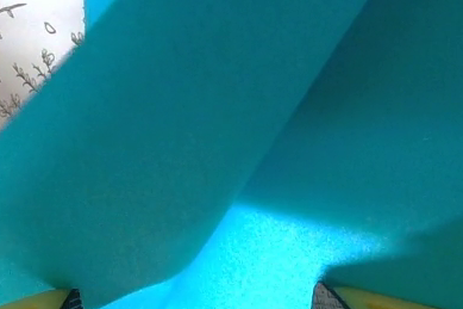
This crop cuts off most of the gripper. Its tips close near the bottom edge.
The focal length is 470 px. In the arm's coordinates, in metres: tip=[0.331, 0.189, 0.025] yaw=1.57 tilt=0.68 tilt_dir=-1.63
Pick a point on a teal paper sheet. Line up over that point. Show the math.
Teal paper sheet: pixel (417, 179)
Going straight down, the gripper lands at: (236, 276)
Gap right in the image ≈ 0.032 m
Gap up in the image ≈ 0.033 m
Image right, in the arm's axes = (cos(yaw), sin(yaw)) = (cos(1.57), sin(1.57)) = (0.001, 1.000)
Image up, in the arm's axes = (-sin(yaw), cos(yaw)) = (-1.000, 0.001)
Move = gap right × image right + gap up × image up = 0.032 × (0.001, 1.000) + 0.033 × (-1.000, 0.001) = (-0.033, 0.032) m
Target = tip + move = (0.331, 0.189) + (-0.033, 0.032) = (0.298, 0.221) m
Length of the move = √((-0.033)² + 0.032²) = 0.046 m
Lined up to begin with (within 0.02 m)? 0.046 ≥ 0.02, so no
